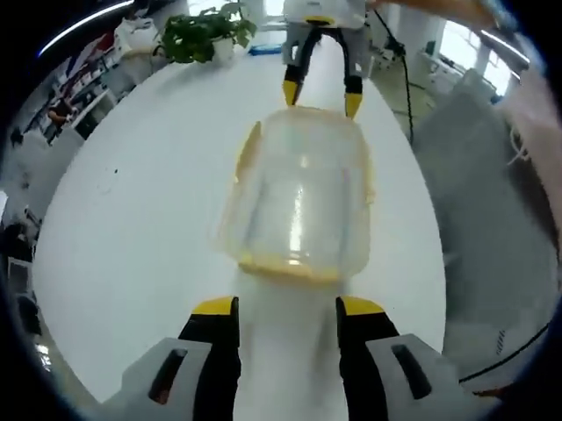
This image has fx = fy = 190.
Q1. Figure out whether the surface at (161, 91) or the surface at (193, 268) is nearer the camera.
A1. The surface at (193, 268)

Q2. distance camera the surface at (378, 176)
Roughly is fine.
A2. ~24 centimeters

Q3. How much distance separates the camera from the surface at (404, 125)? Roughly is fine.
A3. ~156 centimeters

